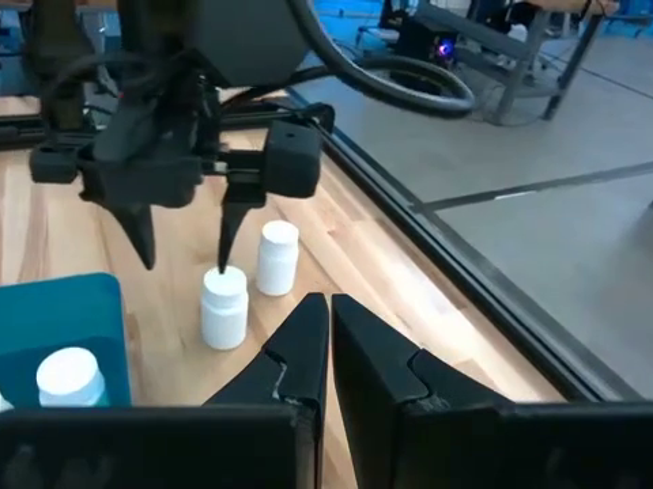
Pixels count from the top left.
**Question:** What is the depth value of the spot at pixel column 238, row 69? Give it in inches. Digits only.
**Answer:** 7.7

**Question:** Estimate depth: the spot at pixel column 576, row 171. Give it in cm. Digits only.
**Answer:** 292.9

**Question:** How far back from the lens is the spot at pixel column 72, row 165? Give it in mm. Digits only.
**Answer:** 262

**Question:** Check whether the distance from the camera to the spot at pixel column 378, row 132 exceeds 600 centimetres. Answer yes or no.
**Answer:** No.

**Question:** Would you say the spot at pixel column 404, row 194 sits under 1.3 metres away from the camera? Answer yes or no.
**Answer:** No.

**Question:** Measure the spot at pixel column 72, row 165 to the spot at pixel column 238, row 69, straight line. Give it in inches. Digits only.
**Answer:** 5.4

